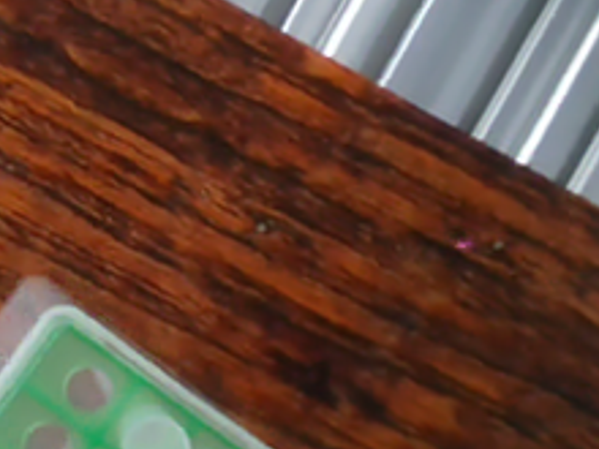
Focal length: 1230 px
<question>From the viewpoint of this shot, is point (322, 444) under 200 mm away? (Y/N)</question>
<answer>N</answer>
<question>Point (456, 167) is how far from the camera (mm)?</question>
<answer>roughly 454 mm</answer>
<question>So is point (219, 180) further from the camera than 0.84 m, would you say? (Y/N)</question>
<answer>N</answer>
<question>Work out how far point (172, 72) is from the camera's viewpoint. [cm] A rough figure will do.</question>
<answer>roughly 43 cm</answer>
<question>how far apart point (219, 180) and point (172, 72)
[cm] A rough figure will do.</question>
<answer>roughly 4 cm</answer>
